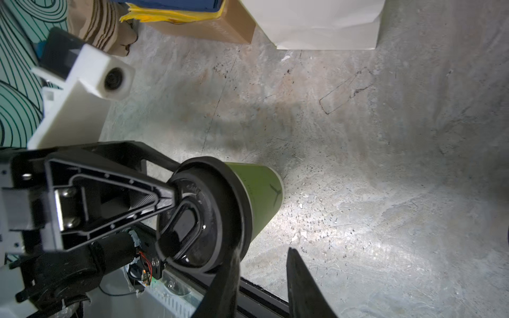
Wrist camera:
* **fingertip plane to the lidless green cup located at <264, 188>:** 0.077 m
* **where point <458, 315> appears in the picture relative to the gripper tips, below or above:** below
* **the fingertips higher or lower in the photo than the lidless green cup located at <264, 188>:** lower
